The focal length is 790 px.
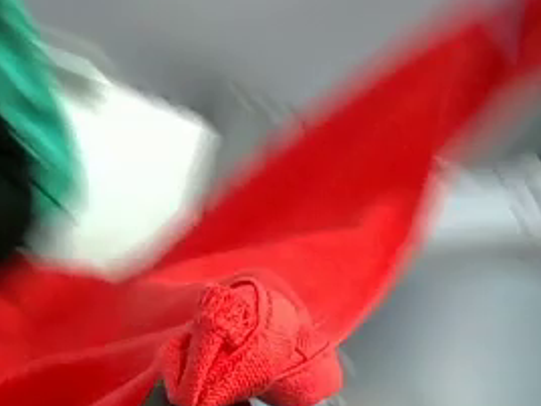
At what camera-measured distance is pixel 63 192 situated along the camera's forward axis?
24.29 inches

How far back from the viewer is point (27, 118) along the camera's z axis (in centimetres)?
57.6

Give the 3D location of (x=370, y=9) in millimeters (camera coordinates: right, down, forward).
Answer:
(90, -176, 765)

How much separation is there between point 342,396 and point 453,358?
128 mm

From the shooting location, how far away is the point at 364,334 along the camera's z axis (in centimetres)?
68.4

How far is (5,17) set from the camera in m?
0.525

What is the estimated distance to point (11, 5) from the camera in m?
0.540

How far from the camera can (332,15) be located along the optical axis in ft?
2.538

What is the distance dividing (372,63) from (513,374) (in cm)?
32.5

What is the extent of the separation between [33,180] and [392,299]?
13.41 inches

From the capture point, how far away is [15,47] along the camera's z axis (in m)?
0.549

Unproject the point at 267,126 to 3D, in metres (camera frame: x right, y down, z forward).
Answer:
(-0.004, -0.076, 0.821)

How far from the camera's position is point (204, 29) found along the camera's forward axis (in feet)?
2.609

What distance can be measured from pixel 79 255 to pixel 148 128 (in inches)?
6.83

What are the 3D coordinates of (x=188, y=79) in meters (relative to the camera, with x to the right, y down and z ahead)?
(-0.086, -0.126, 0.838)

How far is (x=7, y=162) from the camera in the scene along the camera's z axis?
54.3 centimetres
